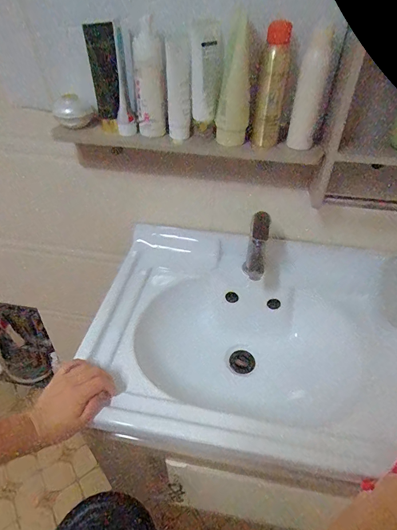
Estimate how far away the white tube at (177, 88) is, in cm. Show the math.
Edge pixels: (177, 34), (181, 142)
True size ≈ 18.3 cm
Size in pixels = √((181 − 177)² + (142 − 34)²) = 108 px
Focal length ≈ 330 px
Depth = focal length × true size ÷ size in pixels = 330 × 18.3 ÷ 108 = 55.9 cm
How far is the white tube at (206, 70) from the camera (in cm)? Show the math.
Edge pixels: (203, 19), (206, 133)
True size ≈ 18.5 cm
Size in pixels = √((206 − 203)² + (133 − 19)²) = 114 px
Depth = focal length × true size ÷ size in pixels = 330 × 18.5 ÷ 114 = 53.6 cm
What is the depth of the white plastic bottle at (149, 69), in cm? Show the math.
Edge pixels: (144, 15), (152, 138)
True size ≈ 20.5 cm
Size in pixels = √((152 − 144)² + (138 − 15)²) = 123 px
Depth = focal length × true size ÷ size in pixels = 330 × 20.5 ÷ 123 = 55.0 cm
